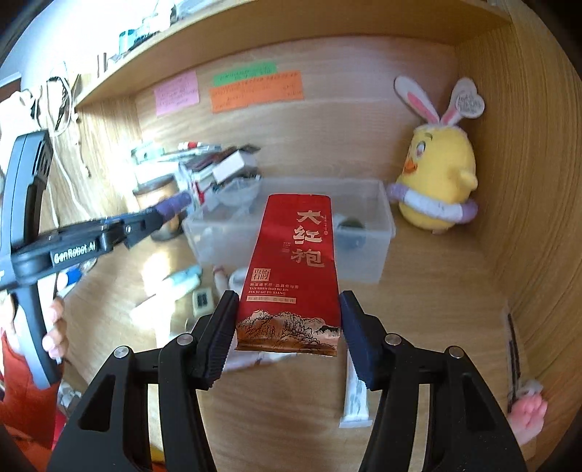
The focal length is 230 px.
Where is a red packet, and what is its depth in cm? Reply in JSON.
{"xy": [290, 304], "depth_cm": 11.5}
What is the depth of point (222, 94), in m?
0.402
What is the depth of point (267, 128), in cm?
42.9
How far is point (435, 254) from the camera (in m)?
0.276
